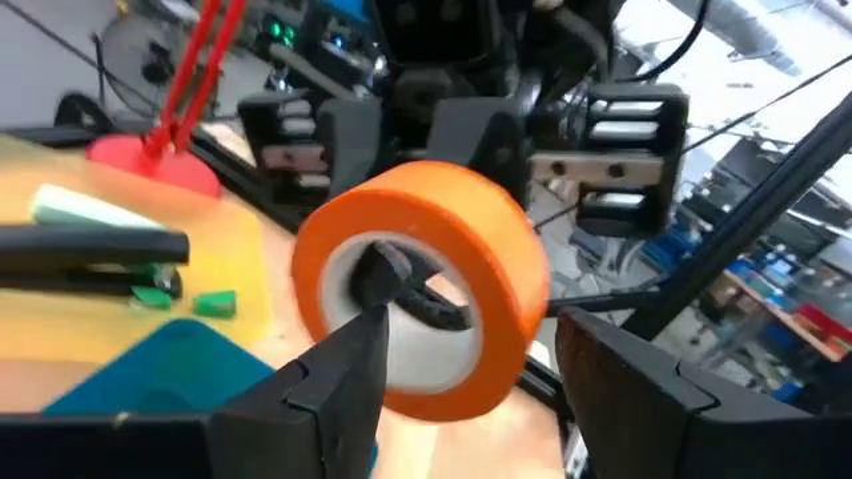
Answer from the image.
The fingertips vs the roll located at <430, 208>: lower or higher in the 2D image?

Lower.

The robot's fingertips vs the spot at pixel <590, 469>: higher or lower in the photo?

Higher.

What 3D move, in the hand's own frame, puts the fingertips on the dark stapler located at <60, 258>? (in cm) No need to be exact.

left by 30; down by 7; forward by 21

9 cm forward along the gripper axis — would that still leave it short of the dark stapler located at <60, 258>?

Yes.

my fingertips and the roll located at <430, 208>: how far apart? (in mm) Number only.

37

